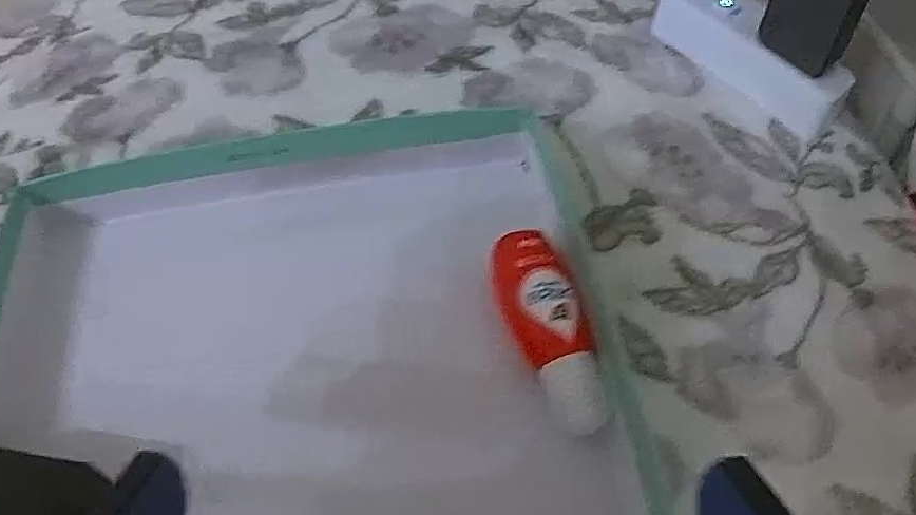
Suppose two copies of the black charger slid sideways at the same speed in opposite directions. Which way, left or right, is the one that exits the photo first going?
a: right b: left
a
To centre the black block at x=14, y=504 by extending the frame, which side should I extend, right or left?
a: left b: right
a
To widen the gap between the orange-and-white bottle at x=549, y=327 and the black block at x=14, y=504 by moving only the orange-and-white bottle at x=549, y=327, should it be shoved right or left in the image?
a: left b: right
b
Cropping steadily from the right border, which object starts losing pixels first: the black charger or the orange-and-white bottle at x=549, y=327?
a: the orange-and-white bottle b: the black charger
b
Counting pixel rows from the top of the image, which of the orange-and-white bottle at x=549, y=327 or the black charger has the higher row index?
a: the black charger b: the orange-and-white bottle
b
Where should a highlight box go to cover the white power box at x=747, y=45, left or right?
a: right b: left
a
